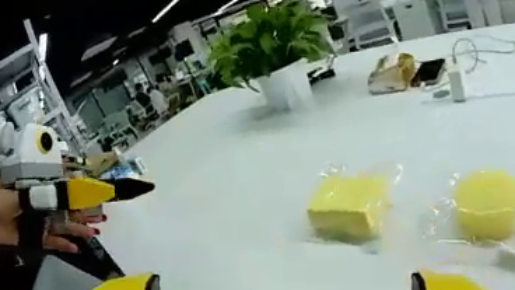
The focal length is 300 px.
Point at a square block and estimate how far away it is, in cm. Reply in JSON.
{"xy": [347, 206], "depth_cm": 33.5}
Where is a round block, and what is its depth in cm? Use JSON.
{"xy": [489, 202], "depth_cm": 23.6}
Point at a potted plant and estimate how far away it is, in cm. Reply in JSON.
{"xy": [269, 48], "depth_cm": 72.2}
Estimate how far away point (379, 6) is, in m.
2.999
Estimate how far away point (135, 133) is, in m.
5.382
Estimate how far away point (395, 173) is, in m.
0.415
